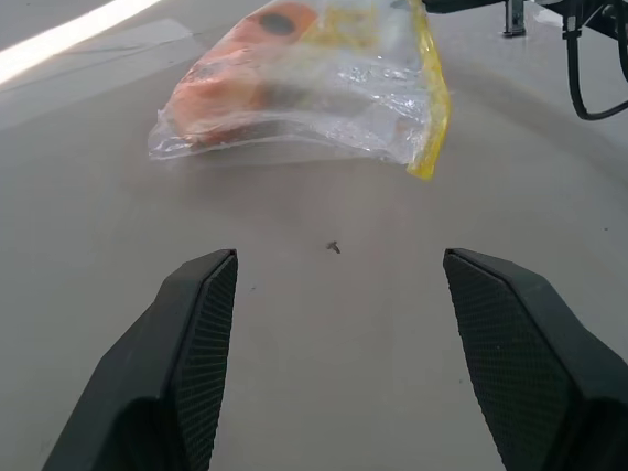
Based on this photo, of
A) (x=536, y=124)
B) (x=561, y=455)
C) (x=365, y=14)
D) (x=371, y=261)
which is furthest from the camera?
(x=536, y=124)

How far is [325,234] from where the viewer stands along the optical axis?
23.0cm

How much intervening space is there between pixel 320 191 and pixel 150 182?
0.304ft

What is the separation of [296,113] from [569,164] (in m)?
0.22

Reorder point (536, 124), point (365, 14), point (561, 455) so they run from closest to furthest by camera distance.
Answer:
point (561, 455) → point (365, 14) → point (536, 124)

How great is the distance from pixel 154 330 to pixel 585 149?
384 mm

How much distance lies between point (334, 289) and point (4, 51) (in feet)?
0.88

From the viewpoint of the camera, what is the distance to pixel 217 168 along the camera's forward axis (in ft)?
0.80

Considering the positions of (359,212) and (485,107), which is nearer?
(359,212)

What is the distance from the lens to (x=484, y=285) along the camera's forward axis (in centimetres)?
8.6

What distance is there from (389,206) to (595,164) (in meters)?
0.20

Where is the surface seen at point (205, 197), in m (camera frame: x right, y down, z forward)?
(-0.057, -0.020, 0.228)

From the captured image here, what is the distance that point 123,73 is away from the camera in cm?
28.7

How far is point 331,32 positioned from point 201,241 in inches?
6.38

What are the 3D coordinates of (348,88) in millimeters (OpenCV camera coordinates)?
(21, -88, 259)

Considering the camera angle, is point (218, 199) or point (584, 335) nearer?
point (584, 335)

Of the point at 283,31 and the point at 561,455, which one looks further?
the point at 283,31

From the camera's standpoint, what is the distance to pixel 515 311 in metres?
0.07

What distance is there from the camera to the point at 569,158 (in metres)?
0.34

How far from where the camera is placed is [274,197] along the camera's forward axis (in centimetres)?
24.0

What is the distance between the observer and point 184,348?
0.211ft

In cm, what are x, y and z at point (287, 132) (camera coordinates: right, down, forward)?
(-1.7, -6.3, 26.5)

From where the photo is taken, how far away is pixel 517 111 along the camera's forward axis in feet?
1.21
